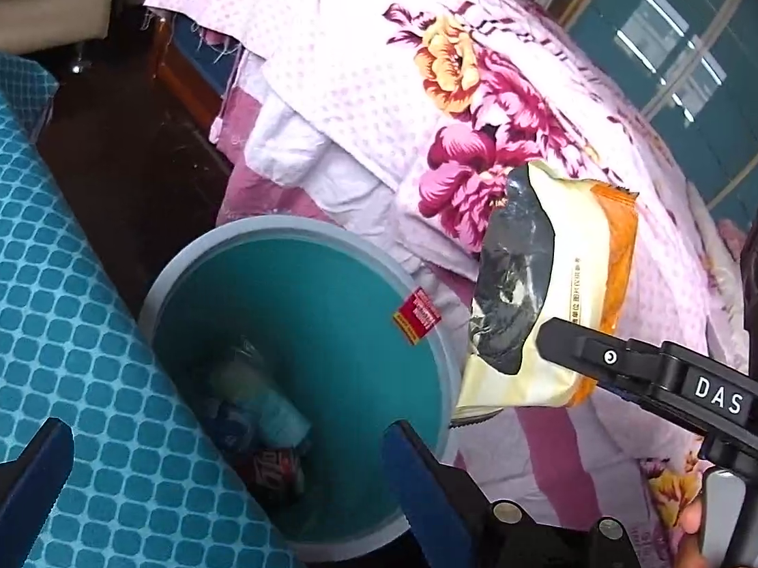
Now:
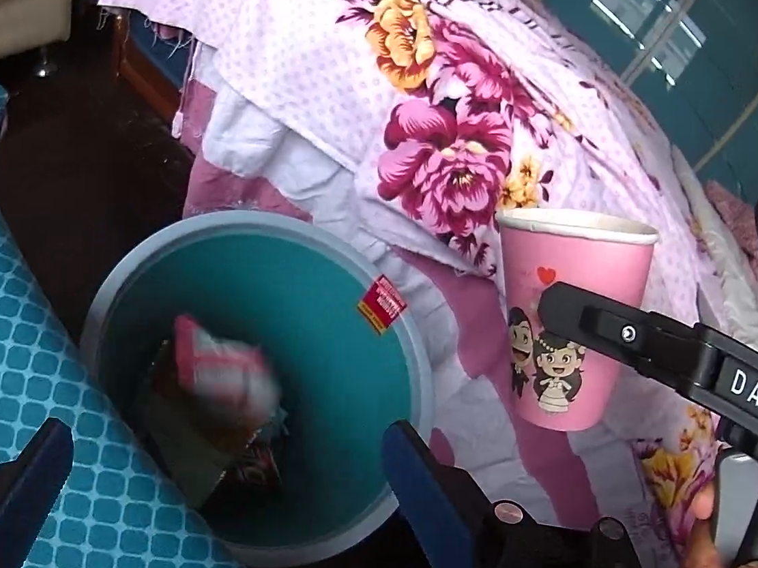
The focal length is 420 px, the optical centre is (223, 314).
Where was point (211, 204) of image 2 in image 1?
[247, 210]
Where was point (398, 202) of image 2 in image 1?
[437, 219]
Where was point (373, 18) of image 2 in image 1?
[422, 42]
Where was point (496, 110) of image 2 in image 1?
[532, 139]
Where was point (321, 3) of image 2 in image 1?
[372, 23]
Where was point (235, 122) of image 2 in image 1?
[279, 131]
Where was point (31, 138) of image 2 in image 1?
[62, 133]
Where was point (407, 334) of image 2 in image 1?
[441, 346]
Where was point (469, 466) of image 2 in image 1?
[477, 475]
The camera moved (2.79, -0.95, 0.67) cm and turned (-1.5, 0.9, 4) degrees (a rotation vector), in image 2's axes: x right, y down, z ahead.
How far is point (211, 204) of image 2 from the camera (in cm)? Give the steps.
In image 1: (247, 210)
Lens distortion: small
Without the rotation = (247, 210) rotated by (1.5, -0.9, -4) degrees = (233, 197)
Disparity in x = 233 - 211 = 22 px
Pixels from centre = 233 - 223 = 10 px
Depth = (focal length * move right - pixels from centre * move ahead) / disparity = (420 * 2.79 - 10 * 0.67) / 22 = (1171.8 - 6.7) / 22 = 1165.1 / 22 = 53.0 cm
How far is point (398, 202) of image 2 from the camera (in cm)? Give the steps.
In image 1: (437, 219)
Lens distortion: too large to triangulate
Depth: about 30.1 cm
